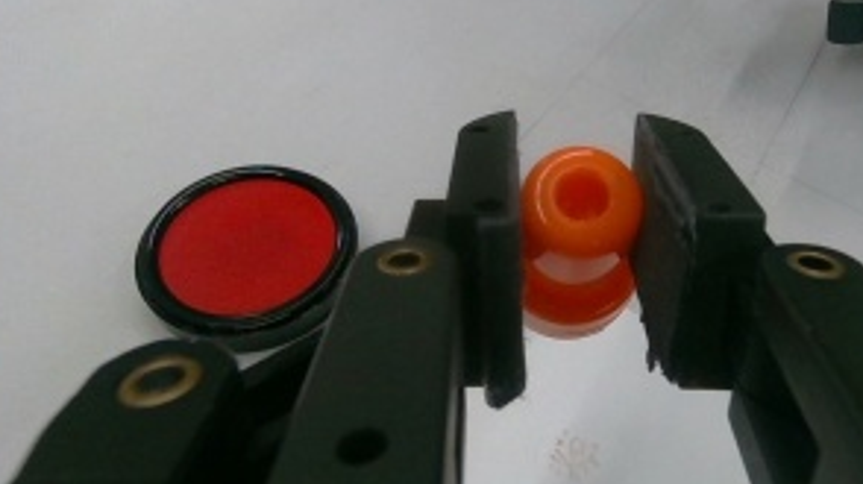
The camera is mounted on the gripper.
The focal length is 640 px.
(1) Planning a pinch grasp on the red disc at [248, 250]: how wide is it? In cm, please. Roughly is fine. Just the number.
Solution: 5
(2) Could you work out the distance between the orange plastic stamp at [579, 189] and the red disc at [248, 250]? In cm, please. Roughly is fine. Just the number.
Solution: 14
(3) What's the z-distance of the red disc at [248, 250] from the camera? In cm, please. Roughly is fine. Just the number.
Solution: 20
